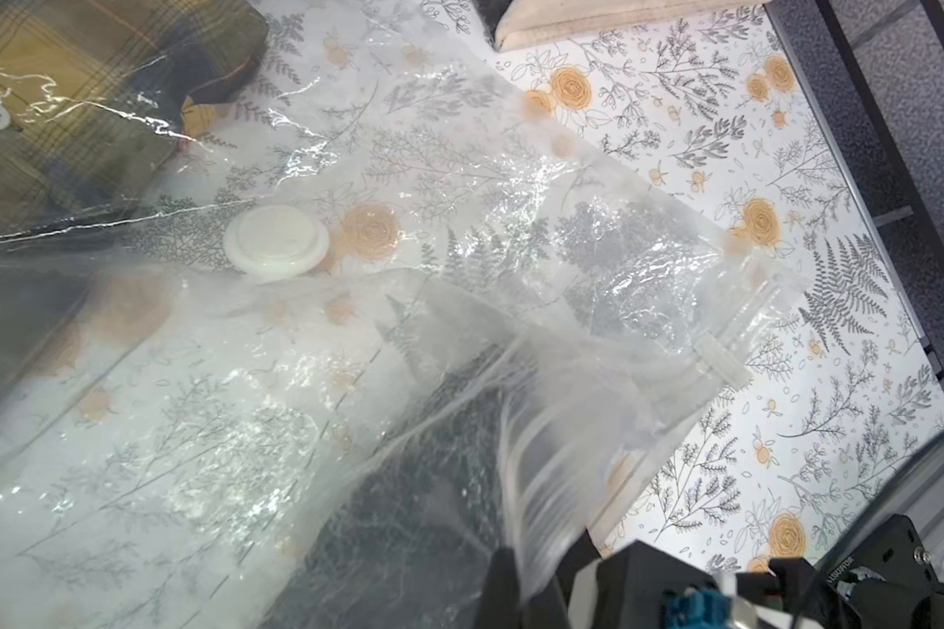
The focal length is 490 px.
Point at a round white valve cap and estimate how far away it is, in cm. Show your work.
Pixel: (276, 241)
Edges: (270, 205), (282, 278)
Size in the image = √((282 − 270)² + (278 − 205)²) = 74 px
Actual size ≈ 4.6 cm
Distance from the camera = focal length × actual size / size in the image = 490 × 4.6 / 74 = 30.5 cm
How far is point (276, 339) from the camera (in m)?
0.308
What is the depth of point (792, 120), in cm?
51.0
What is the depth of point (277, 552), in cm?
28.4
